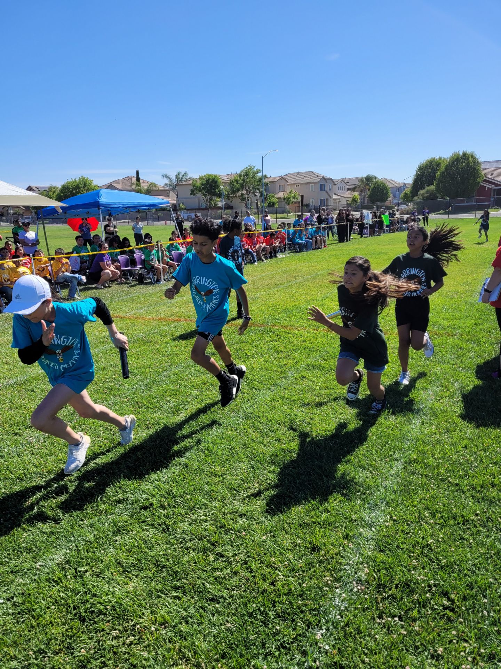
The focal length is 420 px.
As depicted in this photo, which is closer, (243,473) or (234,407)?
(243,473)

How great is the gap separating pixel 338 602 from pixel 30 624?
1769mm

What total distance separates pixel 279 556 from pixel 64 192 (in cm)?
7188

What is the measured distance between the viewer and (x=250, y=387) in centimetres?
531

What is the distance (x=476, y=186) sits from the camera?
210 feet

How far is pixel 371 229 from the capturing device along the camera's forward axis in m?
30.3

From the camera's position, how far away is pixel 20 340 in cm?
318

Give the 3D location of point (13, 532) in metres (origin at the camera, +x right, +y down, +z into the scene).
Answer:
(-1.73, 1.44, 3.09)

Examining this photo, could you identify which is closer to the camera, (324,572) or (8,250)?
(324,572)

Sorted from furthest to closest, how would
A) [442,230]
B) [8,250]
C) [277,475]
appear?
[8,250] → [442,230] → [277,475]

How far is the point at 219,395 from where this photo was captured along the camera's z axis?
16.9ft

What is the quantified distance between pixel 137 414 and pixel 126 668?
2.78 m

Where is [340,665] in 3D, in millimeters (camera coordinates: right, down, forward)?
(456, 1671, 2135)

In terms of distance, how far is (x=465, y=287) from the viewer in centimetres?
1061

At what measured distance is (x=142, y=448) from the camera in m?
4.08

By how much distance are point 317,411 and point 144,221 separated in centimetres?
6513

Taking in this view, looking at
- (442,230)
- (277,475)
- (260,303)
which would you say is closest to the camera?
(277,475)

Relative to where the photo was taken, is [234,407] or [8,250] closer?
[234,407]

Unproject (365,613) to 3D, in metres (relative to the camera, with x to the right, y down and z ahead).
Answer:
(0.65, 1.57, 2.38)

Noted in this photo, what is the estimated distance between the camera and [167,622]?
2396mm

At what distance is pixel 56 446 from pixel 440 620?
11.6 feet

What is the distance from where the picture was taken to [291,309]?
9203 millimetres

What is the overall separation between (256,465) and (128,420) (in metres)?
1.33
